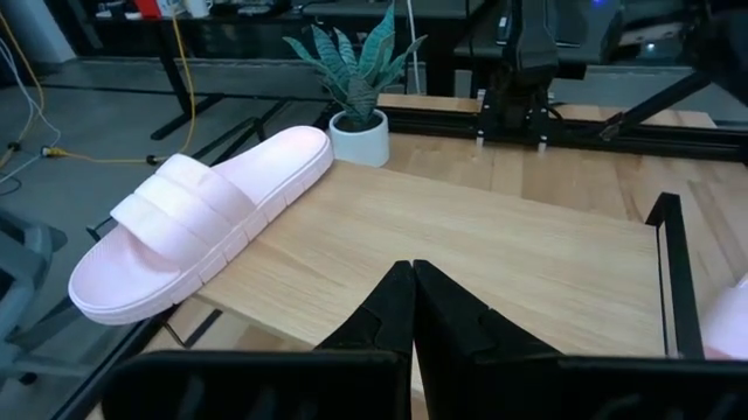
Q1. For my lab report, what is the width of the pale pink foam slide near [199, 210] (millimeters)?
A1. It's about 91 mm across.

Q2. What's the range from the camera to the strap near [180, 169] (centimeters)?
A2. Estimated at 29.8 cm.

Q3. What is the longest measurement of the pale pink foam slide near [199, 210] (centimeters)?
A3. Best guess, 23.3 cm.

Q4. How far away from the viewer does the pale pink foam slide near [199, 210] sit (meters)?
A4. It's roughly 0.284 m from the lens.

